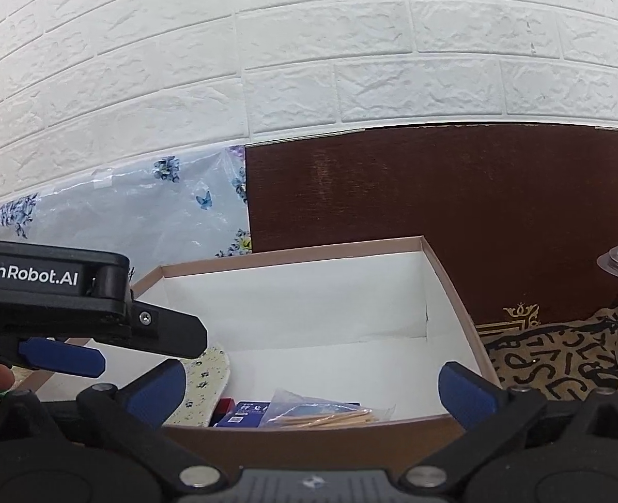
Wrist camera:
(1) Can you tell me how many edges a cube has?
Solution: Twelve edges
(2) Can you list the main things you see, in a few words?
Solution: Open box, clear bag, speckled object, patterned fabric, brick-textured wall, gripper
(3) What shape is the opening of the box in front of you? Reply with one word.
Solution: Rectangular
(4) Estimate depth: the patterned cloth at x=572, y=370. In inches, please. Roughly is fine. Spell it out.
Solution: Twelve inches
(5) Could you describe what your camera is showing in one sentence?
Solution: A black and blue gripper is in front of an open box with a few items inside, with a dark brown panel and a white brick-patterned wall behind it.
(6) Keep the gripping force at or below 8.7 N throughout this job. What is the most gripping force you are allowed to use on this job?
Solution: I may use a gripping force of at most 8.7 N.
(7) Give me the depth of the spot at pixel x=401, y=142. In inches, please. Roughly is fine. Spell it out.
Solution: Fifteen inches
